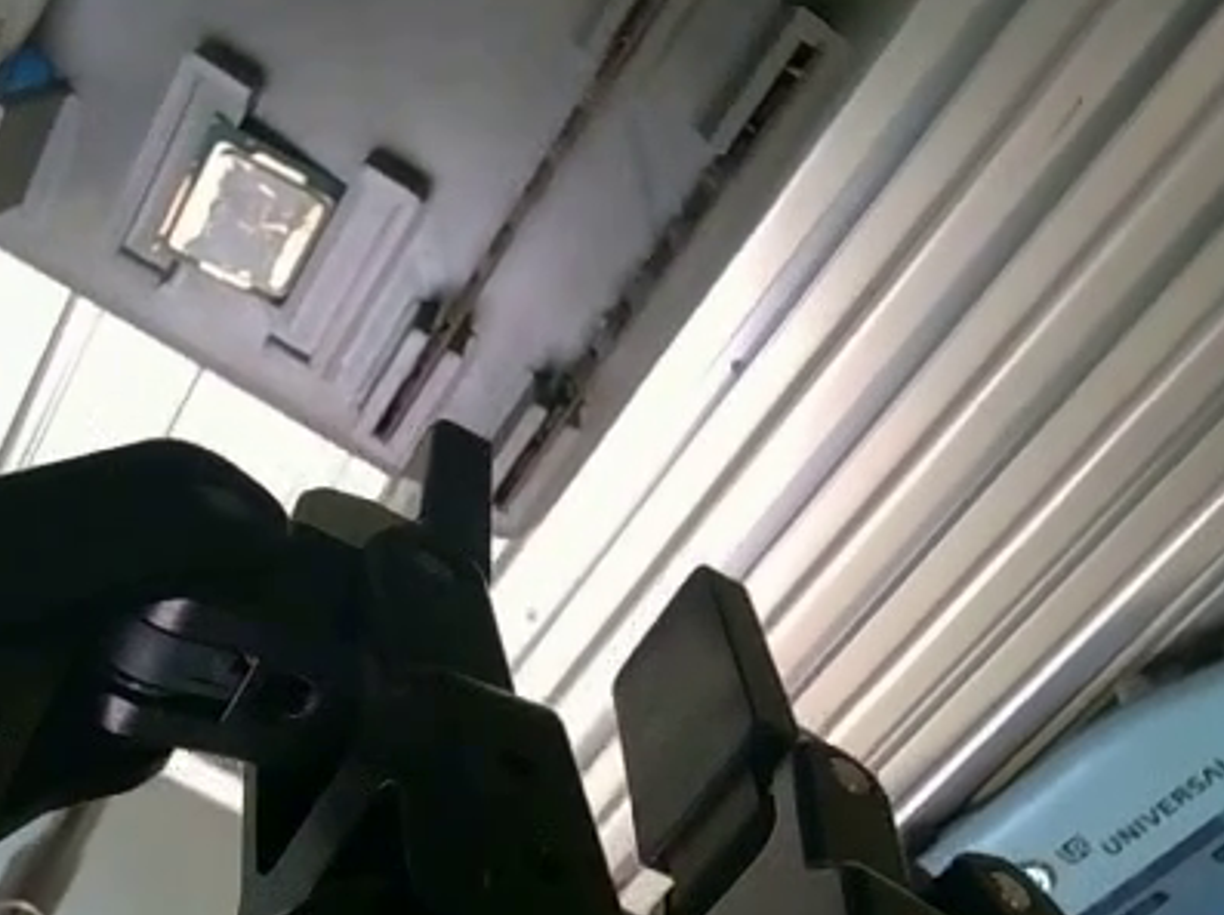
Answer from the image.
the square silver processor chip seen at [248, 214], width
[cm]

The real-world width of the square silver processor chip seen at [248, 214] is close to 3.4 centimetres.

